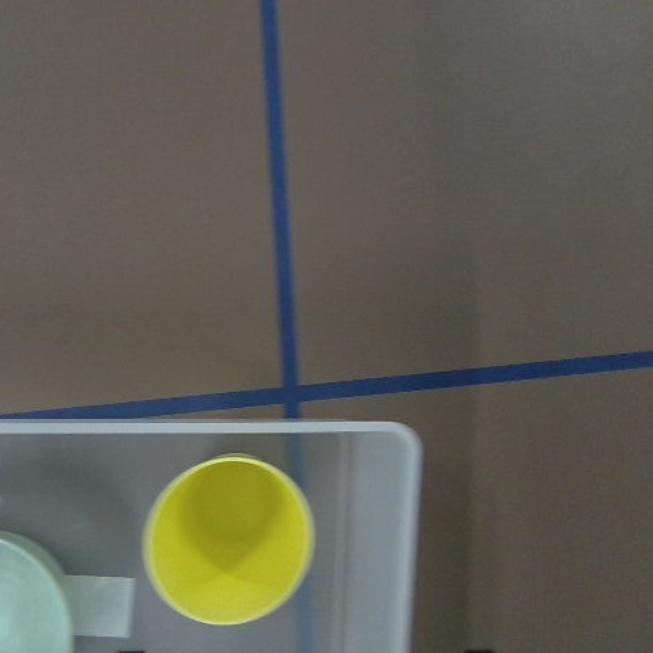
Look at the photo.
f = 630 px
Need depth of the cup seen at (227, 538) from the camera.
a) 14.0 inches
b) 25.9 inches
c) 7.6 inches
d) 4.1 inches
a
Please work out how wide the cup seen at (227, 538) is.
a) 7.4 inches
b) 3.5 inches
b
